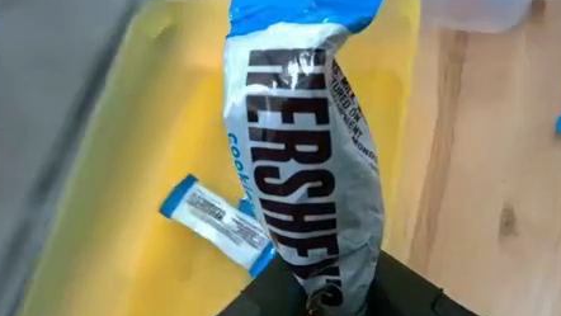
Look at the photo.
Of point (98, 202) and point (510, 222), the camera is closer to point (510, 222).
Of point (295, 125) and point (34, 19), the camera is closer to point (295, 125).
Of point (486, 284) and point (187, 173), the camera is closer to point (486, 284).
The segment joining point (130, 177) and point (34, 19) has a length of 2.07 meters.
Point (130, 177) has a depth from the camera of 0.29 meters.
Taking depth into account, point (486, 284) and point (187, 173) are 0.20 meters apart.
